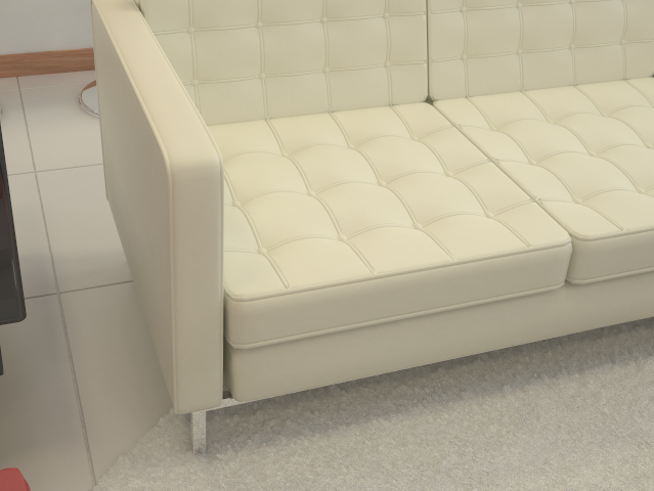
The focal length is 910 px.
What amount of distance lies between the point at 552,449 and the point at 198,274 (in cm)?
92

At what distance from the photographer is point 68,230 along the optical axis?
2.70 metres

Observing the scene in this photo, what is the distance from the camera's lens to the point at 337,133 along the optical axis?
92.9 inches

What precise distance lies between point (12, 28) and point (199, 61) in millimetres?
1603

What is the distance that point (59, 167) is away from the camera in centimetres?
302

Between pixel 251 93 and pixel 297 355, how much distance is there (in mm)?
790

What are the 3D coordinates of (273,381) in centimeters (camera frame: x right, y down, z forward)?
(-11, 28, 189)

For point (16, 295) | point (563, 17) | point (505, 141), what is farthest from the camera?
point (563, 17)

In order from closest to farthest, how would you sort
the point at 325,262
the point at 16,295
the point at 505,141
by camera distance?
the point at 16,295, the point at 325,262, the point at 505,141

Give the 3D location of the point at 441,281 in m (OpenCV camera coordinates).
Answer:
(0.24, 0.07, 1.90)

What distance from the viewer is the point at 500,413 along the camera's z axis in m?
2.16

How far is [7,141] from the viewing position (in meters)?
3.15

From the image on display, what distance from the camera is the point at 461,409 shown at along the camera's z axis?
85.1 inches

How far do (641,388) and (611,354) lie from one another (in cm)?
13

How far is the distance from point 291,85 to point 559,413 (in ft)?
3.45

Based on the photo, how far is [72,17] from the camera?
11.8 feet

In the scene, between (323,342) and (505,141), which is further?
(505,141)

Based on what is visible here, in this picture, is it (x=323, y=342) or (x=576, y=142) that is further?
(x=576, y=142)

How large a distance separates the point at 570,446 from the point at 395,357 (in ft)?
1.49

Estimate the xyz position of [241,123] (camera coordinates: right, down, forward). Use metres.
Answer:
(-0.23, -0.32, 2.35)

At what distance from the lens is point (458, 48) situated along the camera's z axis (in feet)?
8.31

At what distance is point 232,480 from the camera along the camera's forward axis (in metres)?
1.94

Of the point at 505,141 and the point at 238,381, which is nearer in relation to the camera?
the point at 238,381
